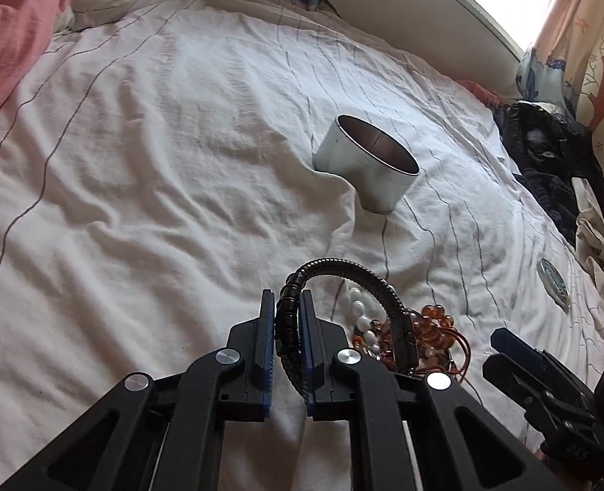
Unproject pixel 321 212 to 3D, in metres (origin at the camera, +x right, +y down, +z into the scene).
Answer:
(0.014, -0.024, 0.212)

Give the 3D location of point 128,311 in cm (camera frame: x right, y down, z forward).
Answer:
(-7.8, 3.1, 11.4)

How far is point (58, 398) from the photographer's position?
2.96 inches

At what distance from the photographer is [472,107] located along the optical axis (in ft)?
2.86

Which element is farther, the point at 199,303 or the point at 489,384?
the point at 489,384

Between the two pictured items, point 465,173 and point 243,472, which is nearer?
point 243,472

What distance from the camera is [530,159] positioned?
27.18 inches

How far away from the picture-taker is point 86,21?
27.5 cm

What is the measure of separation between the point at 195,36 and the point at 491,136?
93.8 centimetres

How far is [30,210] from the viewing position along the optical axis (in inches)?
4.58

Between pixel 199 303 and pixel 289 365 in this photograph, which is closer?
pixel 289 365

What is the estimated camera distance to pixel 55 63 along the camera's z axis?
174mm

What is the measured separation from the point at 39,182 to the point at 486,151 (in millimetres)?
865

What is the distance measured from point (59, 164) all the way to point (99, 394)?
150 mm

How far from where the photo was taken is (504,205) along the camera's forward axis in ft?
1.47

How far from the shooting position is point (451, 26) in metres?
0.87

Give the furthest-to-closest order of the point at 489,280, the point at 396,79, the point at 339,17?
the point at 339,17, the point at 396,79, the point at 489,280

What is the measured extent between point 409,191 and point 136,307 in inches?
11.82

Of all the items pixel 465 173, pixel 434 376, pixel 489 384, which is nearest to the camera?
pixel 434 376

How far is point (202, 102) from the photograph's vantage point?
23.0 cm

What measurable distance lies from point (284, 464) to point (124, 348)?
0.08 m

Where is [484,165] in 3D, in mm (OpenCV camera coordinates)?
(456, -188, 614)

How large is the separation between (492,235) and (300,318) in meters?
0.34
